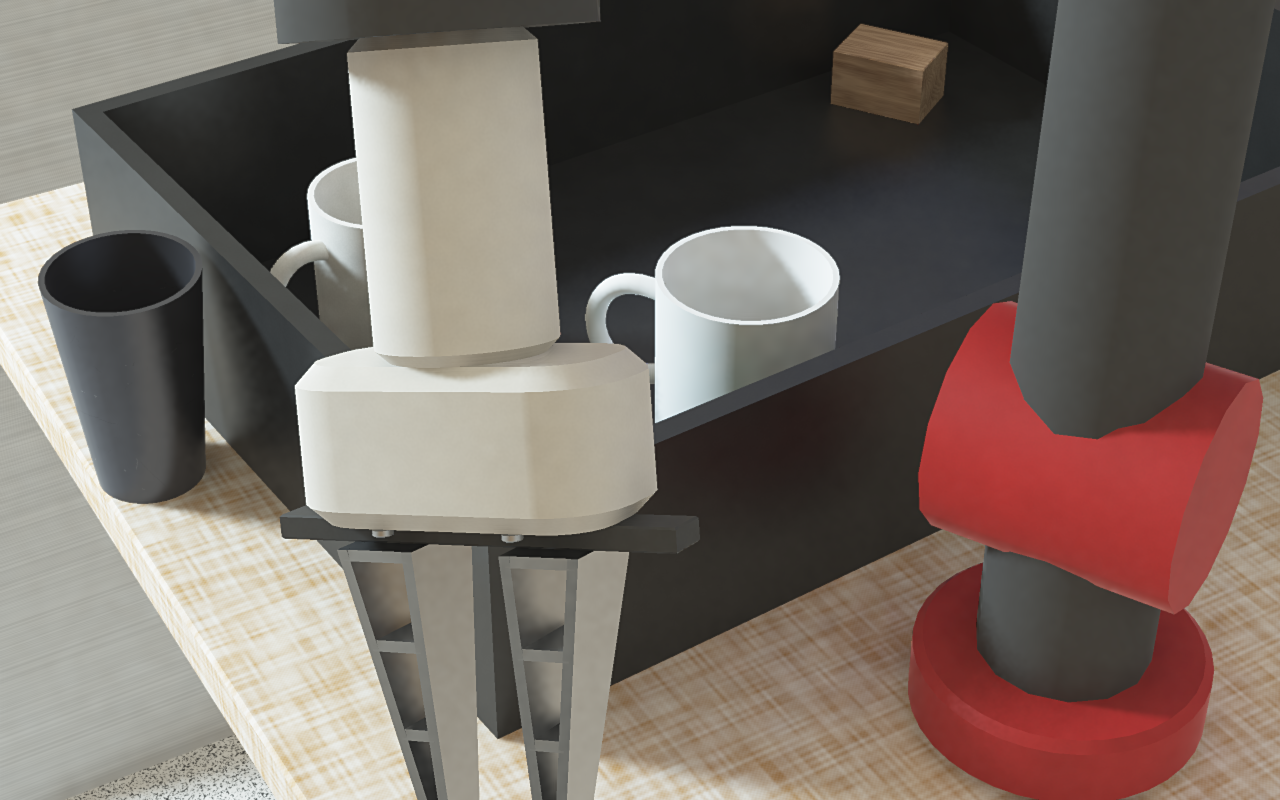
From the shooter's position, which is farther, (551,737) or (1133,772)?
(1133,772)

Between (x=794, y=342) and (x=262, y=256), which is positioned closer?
(x=794, y=342)

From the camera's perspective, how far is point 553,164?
1319mm

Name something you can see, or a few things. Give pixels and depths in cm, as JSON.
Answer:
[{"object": "mug", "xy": [729, 290], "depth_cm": 111.1}]

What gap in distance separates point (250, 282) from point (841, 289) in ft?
1.16

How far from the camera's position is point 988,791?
2.976 feet

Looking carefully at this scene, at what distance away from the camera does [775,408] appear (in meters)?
0.93

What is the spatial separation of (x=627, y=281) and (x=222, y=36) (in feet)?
2.34

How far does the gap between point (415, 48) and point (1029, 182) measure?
0.86 meters

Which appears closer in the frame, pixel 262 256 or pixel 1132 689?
pixel 1132 689

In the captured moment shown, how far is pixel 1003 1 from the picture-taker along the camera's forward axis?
4.617 feet

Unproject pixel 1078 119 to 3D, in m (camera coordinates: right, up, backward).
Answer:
(0.151, 0.097, -0.768)

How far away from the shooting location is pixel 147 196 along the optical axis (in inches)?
42.31

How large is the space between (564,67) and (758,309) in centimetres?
24.7

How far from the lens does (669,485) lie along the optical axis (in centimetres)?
91.6

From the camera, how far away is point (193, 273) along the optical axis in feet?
3.38

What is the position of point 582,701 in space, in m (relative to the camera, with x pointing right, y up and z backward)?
(-0.013, -0.069, -0.513)

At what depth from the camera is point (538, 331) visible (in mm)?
501
